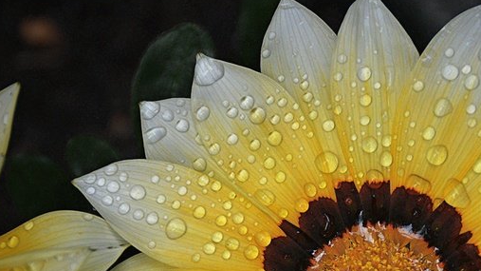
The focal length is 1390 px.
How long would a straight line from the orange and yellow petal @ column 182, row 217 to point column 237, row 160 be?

It's about 1.0 centimeters.

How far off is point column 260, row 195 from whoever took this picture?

That's 18.0 centimeters.

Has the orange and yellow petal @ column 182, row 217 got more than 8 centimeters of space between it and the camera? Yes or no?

yes

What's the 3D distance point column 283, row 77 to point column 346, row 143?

~1.2 centimeters

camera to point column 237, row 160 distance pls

Estimated at 17.7 centimeters.

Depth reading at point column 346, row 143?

Its depth is about 18.0 centimeters.

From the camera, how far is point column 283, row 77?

That's 17.8 centimeters.

